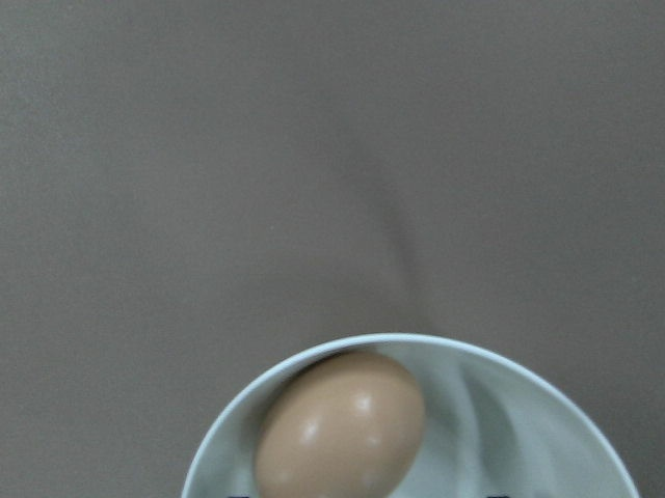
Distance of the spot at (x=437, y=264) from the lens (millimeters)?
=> 165 millimeters.
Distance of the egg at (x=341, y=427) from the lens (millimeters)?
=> 133 millimeters.
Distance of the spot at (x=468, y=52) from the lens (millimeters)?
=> 163 millimeters.
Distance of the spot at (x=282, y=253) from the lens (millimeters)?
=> 172 millimeters.
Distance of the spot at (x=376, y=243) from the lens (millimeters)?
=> 168 millimeters.
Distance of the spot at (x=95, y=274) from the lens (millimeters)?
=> 181 millimeters.
